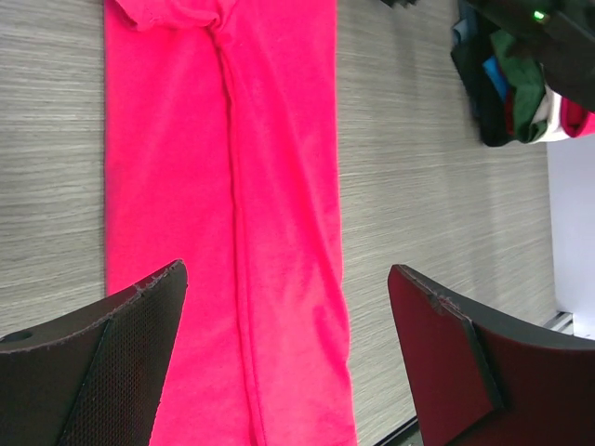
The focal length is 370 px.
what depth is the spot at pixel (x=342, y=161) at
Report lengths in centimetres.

I'd say 35.3 centimetres.

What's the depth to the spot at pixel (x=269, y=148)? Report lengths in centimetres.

Maybe 29.6 centimetres.

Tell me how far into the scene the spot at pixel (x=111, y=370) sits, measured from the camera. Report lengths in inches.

Maybe 3.4 inches.

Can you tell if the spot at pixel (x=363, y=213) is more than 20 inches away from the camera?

no

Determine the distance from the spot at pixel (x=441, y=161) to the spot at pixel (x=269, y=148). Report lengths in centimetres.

They're about 25.4 centimetres apart.

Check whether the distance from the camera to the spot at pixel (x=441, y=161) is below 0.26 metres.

no

